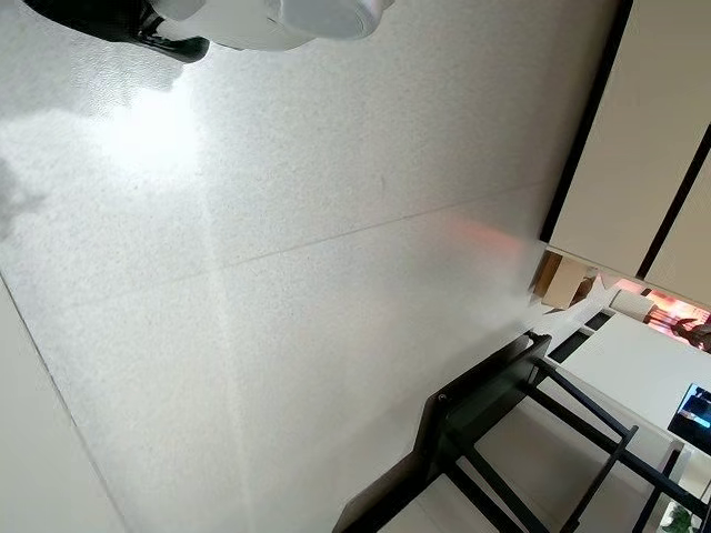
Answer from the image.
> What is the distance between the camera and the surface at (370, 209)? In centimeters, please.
65.0cm
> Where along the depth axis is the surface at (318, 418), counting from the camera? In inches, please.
31.1in
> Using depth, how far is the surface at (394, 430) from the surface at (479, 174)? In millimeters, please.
772mm
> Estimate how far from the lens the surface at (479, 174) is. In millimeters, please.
797mm
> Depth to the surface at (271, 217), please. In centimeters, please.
54.0cm
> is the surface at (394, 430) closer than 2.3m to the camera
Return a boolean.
True
